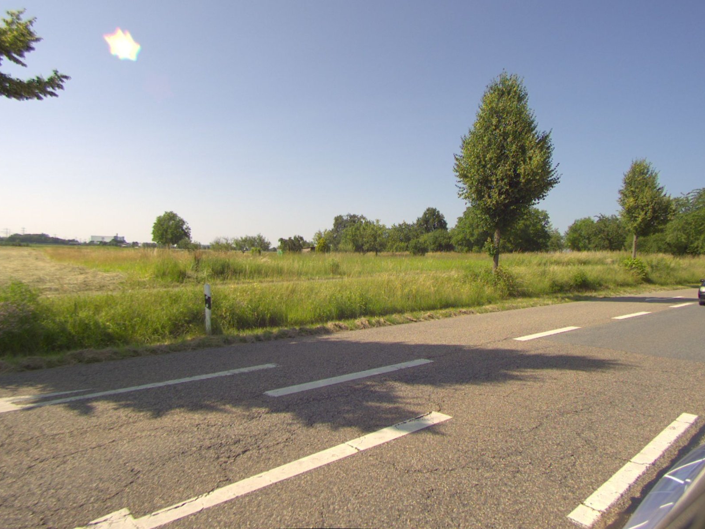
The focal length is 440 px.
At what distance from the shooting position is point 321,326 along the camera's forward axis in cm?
983

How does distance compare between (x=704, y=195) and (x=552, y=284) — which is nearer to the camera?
(x=552, y=284)

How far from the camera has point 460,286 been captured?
1863 cm

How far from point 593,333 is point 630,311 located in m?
6.34

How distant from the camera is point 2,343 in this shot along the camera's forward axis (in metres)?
7.14

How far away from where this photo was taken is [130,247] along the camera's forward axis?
20.1 metres

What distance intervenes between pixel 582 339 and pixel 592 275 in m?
21.1

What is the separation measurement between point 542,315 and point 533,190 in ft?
26.0

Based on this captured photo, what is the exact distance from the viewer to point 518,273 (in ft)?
74.2

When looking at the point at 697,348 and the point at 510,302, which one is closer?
the point at 697,348

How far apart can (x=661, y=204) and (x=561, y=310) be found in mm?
22639

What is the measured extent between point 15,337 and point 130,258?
45.7 feet

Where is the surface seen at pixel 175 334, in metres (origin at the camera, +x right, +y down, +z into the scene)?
(-3.92, 1.50, 9.45)

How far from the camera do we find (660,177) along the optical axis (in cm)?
3251

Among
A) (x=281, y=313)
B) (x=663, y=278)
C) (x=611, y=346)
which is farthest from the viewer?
(x=663, y=278)

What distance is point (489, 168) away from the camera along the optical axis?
19365mm

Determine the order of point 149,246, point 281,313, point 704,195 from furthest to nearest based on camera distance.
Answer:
point 704,195 → point 149,246 → point 281,313

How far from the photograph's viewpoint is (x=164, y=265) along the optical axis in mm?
15416

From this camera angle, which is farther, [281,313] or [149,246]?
[149,246]

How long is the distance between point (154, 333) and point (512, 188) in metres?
15.5

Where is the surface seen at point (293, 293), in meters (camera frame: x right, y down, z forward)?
(-1.78, 0.84, 12.96)

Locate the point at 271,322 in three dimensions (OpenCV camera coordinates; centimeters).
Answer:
(-212, 143, 1128)

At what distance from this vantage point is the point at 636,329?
10777mm
